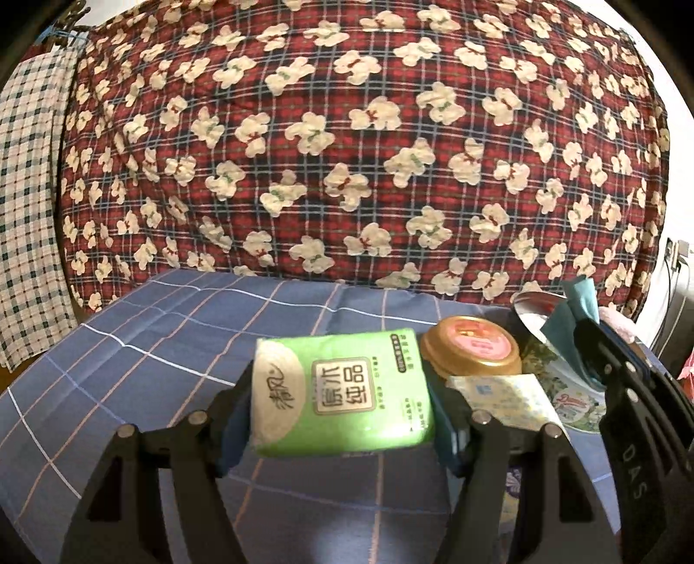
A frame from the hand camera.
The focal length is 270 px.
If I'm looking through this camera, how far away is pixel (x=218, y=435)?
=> 6.7 centimeters
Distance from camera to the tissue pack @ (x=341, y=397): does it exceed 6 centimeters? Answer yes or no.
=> yes
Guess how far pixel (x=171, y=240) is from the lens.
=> 49.2 centimeters
